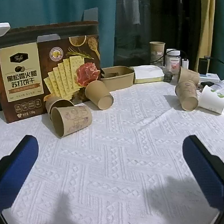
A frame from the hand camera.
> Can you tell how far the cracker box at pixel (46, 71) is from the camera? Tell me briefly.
Maybe 477 millimetres.
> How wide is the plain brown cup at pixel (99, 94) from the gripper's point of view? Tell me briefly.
The plain brown cup at pixel (99, 94): about 61 millimetres.
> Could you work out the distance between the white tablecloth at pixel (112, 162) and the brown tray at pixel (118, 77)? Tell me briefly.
Close to 371 millimetres.
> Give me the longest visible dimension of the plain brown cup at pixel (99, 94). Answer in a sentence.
It comes to about 99 millimetres.
